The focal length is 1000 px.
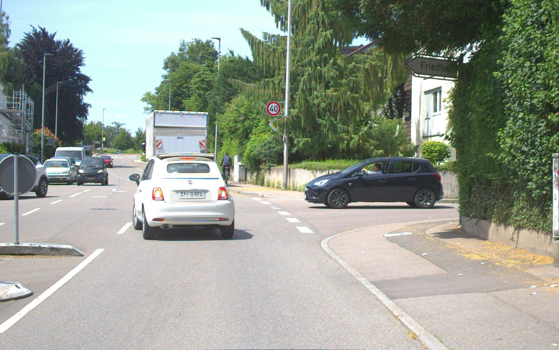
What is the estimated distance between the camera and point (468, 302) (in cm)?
983

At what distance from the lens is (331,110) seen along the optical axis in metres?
42.5

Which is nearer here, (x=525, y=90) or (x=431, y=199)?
(x=525, y=90)

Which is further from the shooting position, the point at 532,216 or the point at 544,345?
the point at 532,216

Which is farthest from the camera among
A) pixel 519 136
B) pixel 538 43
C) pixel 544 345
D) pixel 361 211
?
pixel 361 211

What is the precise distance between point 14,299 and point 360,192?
62.5 ft

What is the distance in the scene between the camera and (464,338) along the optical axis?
8.02 meters

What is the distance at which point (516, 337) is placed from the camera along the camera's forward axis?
794cm

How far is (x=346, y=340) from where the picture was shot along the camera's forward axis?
821 centimetres

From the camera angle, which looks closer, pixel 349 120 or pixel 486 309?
pixel 486 309

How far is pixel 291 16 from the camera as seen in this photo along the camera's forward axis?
4552 cm

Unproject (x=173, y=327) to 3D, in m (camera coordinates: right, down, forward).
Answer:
(-0.91, 1.34, 8.67)

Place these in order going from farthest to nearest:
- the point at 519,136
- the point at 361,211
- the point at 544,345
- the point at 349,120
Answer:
the point at 349,120 → the point at 361,211 → the point at 519,136 → the point at 544,345

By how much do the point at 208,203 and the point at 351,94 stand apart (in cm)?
2506

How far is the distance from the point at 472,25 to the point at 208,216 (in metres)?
5.48

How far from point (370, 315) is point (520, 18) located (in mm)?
5599

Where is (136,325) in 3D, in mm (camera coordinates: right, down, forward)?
(-1253, 1357, 8893)

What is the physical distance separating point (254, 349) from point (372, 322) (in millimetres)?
1668

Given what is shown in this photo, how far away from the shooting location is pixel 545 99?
484 inches

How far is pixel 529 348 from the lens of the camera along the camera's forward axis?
7.53m

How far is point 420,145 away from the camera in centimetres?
4173

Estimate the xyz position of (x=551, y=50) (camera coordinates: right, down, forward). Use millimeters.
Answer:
(3354, -1466, 12200)

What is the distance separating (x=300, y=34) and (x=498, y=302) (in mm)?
36648
